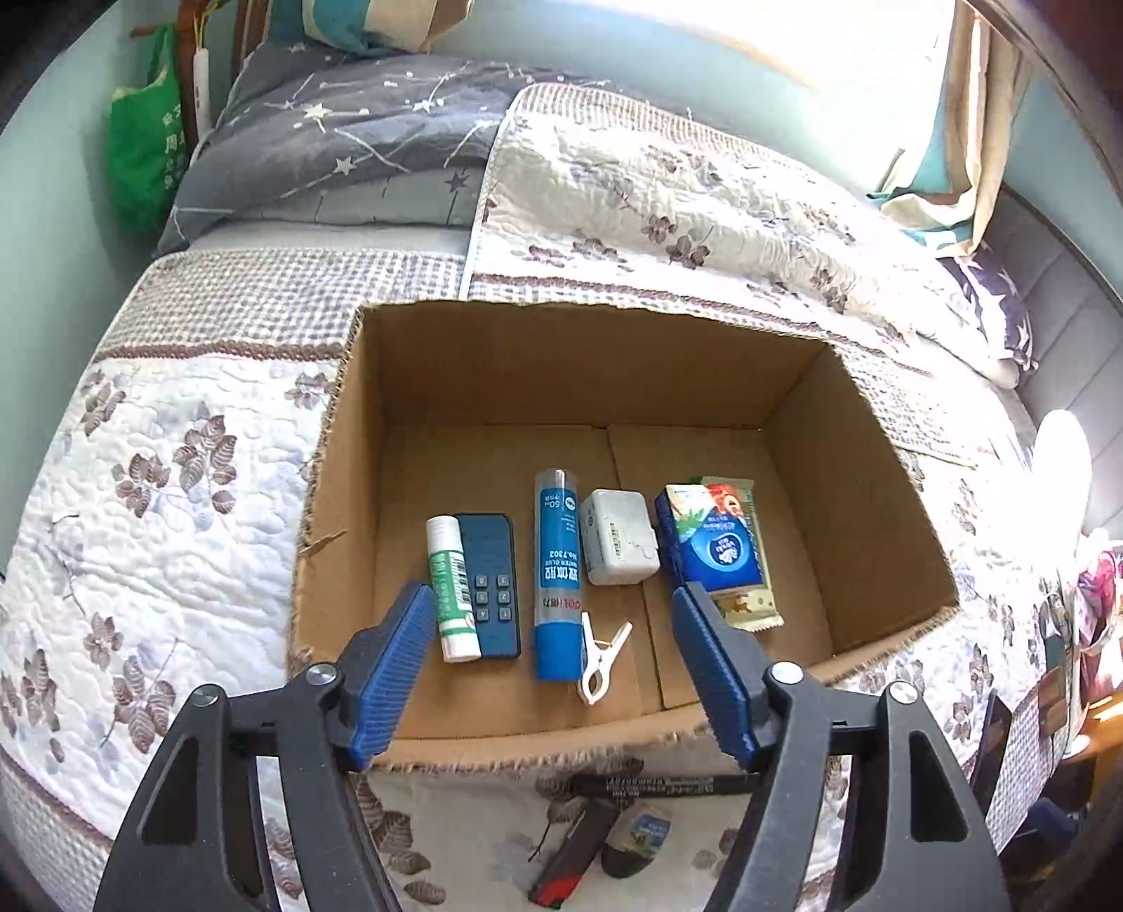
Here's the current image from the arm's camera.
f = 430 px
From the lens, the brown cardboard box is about 0.28 m away.
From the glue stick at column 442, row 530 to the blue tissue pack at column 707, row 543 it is 0.15 m.
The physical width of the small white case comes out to 0.04 m.
